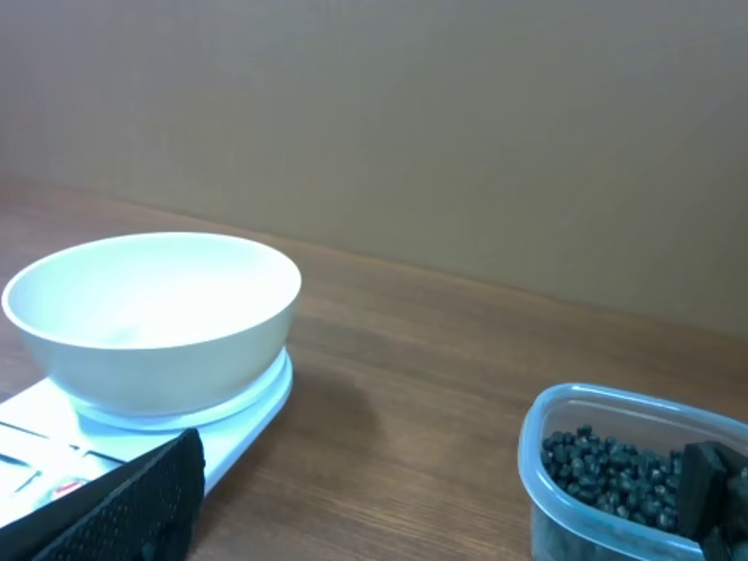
### Tell me how far into the scene the scale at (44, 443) sits, measured from the camera. Measure in mm. Just the number.
295

### distance gripper fingertips→the bowl at (148, 314)? Measure in mm. Just the number.
371

### Q: lateral offset of the scale from the end effector's fingertips. Measure in mm.
240 left

